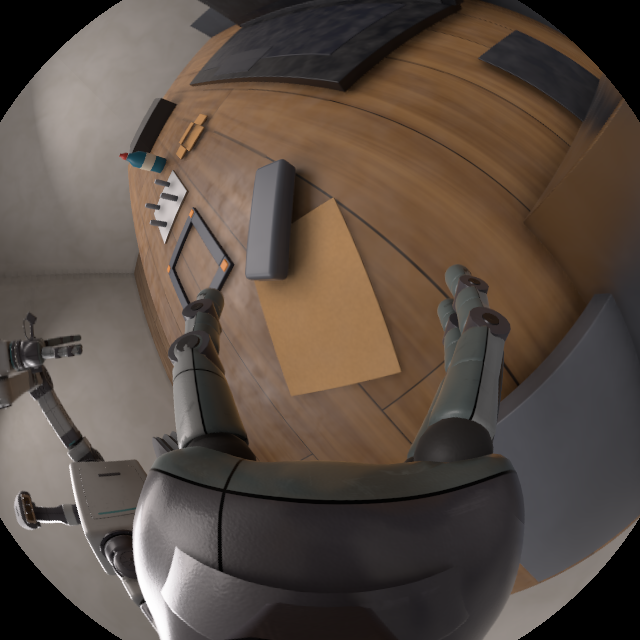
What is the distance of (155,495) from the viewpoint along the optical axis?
24mm

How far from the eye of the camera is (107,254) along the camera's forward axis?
219.4 centimetres

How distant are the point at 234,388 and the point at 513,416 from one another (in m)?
0.404

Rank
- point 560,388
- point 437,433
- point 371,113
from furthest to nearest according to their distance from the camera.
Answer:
point 371,113 → point 560,388 → point 437,433

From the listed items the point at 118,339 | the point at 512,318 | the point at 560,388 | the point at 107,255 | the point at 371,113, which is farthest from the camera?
the point at 107,255

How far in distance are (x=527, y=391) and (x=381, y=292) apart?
177 mm

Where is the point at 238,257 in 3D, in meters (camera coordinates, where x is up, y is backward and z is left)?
(0.102, -0.343, 0.133)

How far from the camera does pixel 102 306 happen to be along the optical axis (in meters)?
2.037

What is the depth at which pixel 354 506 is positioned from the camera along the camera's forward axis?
23 mm

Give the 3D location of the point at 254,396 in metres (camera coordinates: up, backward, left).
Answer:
(-0.127, -0.351, 0.109)

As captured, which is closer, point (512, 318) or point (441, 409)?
point (441, 409)

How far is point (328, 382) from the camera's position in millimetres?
275

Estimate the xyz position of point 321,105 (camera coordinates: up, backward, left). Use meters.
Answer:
(0.338, -0.243, -0.002)

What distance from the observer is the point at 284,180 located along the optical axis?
0.253 metres

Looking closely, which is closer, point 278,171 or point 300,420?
point 278,171

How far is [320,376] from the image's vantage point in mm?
280

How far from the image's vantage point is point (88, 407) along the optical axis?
1.254 metres

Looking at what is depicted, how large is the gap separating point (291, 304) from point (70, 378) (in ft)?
9.061

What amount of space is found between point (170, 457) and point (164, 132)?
1246 mm

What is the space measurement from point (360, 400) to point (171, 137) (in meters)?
1.057

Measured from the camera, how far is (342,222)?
0.813 ft

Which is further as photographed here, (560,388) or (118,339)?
(118,339)

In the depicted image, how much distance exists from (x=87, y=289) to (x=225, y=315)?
3.494 metres
